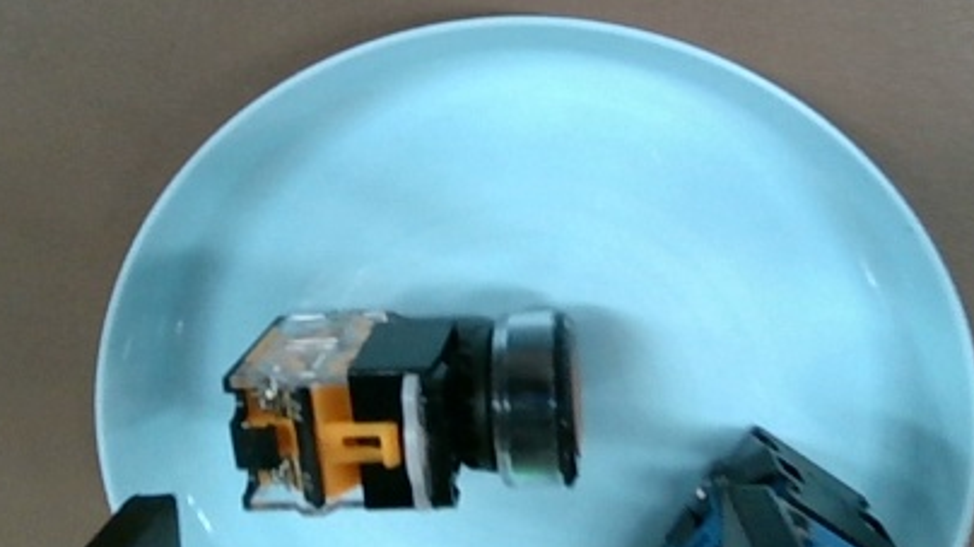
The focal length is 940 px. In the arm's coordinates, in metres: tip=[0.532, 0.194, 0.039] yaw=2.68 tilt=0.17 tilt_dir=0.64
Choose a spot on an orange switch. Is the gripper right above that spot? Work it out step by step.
Orange switch: at (396, 413)
Where the gripper would land: (469, 458)
Error right in the picture ≈ -0.013 m
Error up in the picture ≈ 0.013 m
Picture right, in the arm's axes = (cos(yaw), sin(yaw)) = (cos(2.68), sin(2.68)) = (-0.895, 0.445)
Picture up, in the arm's axes = (-sin(yaw), cos(yaw)) = (-0.445, -0.895)
Move = error right × picture right + error up × picture up = -0.013 × (-0.895, 0.445) + 0.013 × (-0.445, -0.895) = (0.006, -0.017) m
Target = tip + move = (0.532, 0.194) + (0.006, -0.017) = (0.538, 0.177) m
Distance to move = √(0.006² + (-0.017)²) = 0.018 m
Lined up (within 0.02 m)? 0.018 < 0.02, so yes
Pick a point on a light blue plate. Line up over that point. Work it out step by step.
Light blue plate: at (534, 109)
Where the gripper would land: (469, 458)
Error right in the picture ≈ 0.011 m
Error up in the picture ≈ 0.063 m
Picture right, in the arm's axes = (cos(yaw), sin(yaw)) = (cos(2.68), sin(2.68)) = (-0.895, 0.445)
Picture up, in the arm's axes = (-sin(yaw), cos(yaw)) = (-0.445, -0.895)
Move = error right × picture right + error up × picture up = 0.011 × (-0.895, 0.445) + 0.063 × (-0.445, -0.895) = (-0.038, -0.051) m
Target = tip + move = (0.532, 0.194) + (-0.038, -0.051) = (0.494, 0.143) m
Distance to move = √((-0.038)² + (-0.051)²) = 0.064 m
Lined up before the move (within 0.02 m)? 0.064 ≥ 0.02, so no
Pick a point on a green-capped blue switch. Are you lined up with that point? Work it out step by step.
Green-capped blue switch: at (693, 543)
Where the gripper would land: (469, 458)
Error right in the picture ≈ 0.045 m
Error up in the picture ≈ -0.028 m
Picture right, in the arm's axes = (cos(yaw), sin(yaw)) = (cos(2.68), sin(2.68)) = (-0.895, 0.445)
Picture up, in the arm's axes = (-sin(yaw), cos(yaw)) = (-0.445, -0.895)
Move = error right × picture right + error up × picture up = 0.045 × (-0.895, 0.445) + (-0.028) × (-0.445, -0.895) = (-0.028, 0.045) m
Target = tip + move = (0.532, 0.194) + (-0.028, 0.045) = (0.504, 0.239) m
Distance to move = √((-0.028)² + 0.045²) = 0.053 m
Lined up (within 0.02 m)? 0.053 ≥ 0.02, so no
